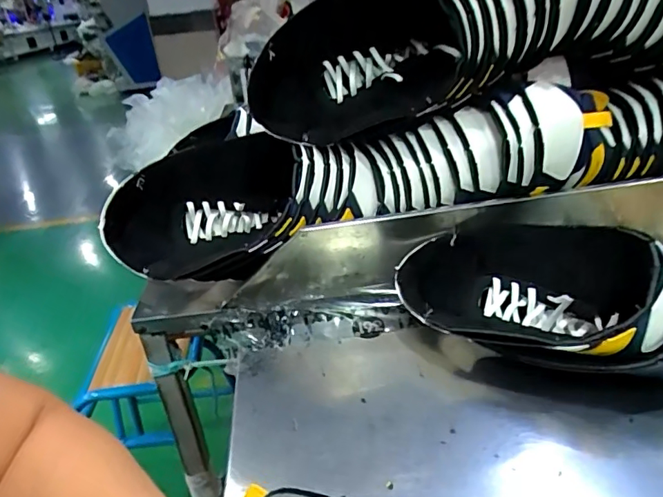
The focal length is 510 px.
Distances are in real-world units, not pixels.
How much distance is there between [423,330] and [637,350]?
0.193 meters

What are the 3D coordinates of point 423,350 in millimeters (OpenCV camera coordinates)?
(92, 102, 508)

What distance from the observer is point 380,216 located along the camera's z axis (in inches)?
20.65

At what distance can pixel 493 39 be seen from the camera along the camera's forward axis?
0.477 metres

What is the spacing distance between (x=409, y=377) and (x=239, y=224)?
26.6 cm

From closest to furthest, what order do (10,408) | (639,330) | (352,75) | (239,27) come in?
(10,408) < (639,330) < (352,75) < (239,27)

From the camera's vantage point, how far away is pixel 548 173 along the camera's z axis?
533 mm

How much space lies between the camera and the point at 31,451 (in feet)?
0.889

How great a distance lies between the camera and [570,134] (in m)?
0.524

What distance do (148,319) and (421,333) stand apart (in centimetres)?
30.2

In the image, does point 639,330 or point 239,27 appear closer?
point 639,330

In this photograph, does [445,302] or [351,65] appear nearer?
[445,302]

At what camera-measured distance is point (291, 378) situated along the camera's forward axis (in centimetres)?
48.9

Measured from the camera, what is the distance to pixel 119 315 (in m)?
1.158

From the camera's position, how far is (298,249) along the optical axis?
1.753ft

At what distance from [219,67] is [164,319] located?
64.53 inches

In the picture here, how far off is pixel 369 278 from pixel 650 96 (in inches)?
15.81

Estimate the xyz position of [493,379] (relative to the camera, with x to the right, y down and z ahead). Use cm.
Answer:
(14.9, 12.1, 46.9)

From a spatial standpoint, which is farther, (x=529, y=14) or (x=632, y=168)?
(x=632, y=168)

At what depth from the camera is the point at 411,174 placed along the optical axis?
1.809 ft

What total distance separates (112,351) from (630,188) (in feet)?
3.537

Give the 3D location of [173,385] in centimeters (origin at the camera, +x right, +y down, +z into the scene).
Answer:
(-19.4, 16.8, 62.5)

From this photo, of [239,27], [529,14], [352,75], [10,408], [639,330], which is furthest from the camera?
[239,27]
